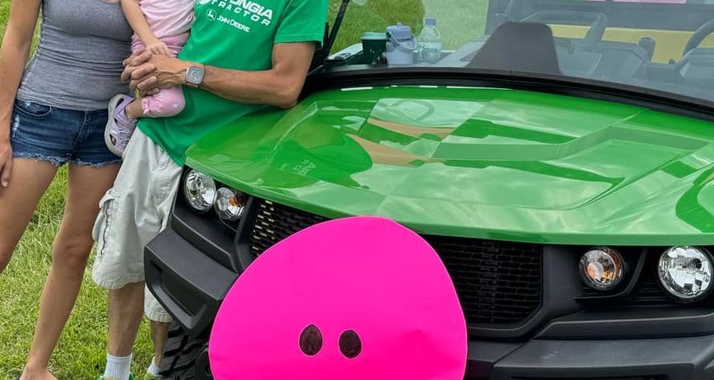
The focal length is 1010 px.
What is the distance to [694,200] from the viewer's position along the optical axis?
2167 mm

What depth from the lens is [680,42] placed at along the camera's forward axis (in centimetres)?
283

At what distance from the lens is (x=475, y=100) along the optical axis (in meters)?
2.88

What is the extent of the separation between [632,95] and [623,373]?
100 centimetres

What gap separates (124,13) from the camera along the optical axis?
3406mm

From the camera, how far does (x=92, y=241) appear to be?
12.2 ft

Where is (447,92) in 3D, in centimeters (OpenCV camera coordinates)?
(27, -29, 298)

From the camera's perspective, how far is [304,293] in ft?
7.21

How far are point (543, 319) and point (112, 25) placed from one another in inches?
76.4

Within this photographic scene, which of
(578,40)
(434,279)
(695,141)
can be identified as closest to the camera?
(434,279)

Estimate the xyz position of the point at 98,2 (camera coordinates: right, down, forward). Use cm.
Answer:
(-86, -63, 342)

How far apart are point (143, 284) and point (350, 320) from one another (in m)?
1.70

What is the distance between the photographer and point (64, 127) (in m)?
3.50

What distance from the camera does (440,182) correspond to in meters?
2.29

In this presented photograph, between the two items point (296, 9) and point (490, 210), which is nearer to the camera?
point (490, 210)

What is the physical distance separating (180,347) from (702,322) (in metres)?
1.52

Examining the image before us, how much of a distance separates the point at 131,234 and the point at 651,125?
1752 millimetres

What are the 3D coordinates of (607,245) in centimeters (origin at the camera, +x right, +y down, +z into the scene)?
(52, 11, 206)

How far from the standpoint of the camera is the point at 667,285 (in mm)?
2122

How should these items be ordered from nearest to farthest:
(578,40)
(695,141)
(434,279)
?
(434,279), (695,141), (578,40)

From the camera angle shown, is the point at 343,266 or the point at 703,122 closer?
the point at 343,266

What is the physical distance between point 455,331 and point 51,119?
1930mm
